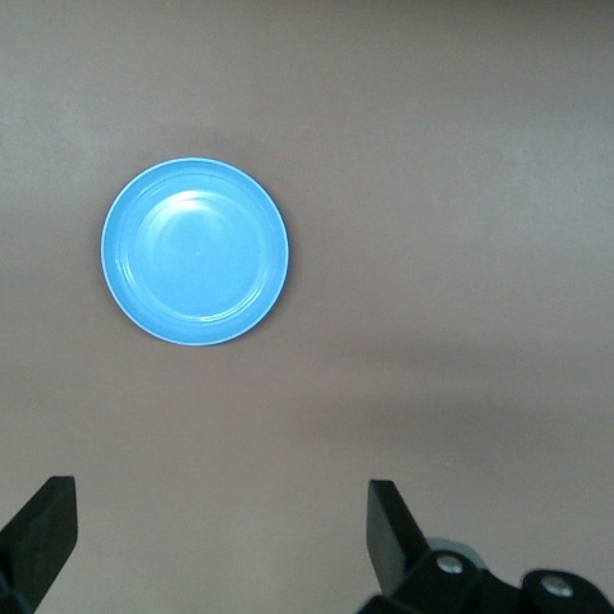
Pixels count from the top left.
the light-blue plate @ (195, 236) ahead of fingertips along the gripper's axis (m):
0.388
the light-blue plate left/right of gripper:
left
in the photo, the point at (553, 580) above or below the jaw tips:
below
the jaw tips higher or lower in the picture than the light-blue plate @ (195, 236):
lower
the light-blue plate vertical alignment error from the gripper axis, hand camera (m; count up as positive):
+0.095
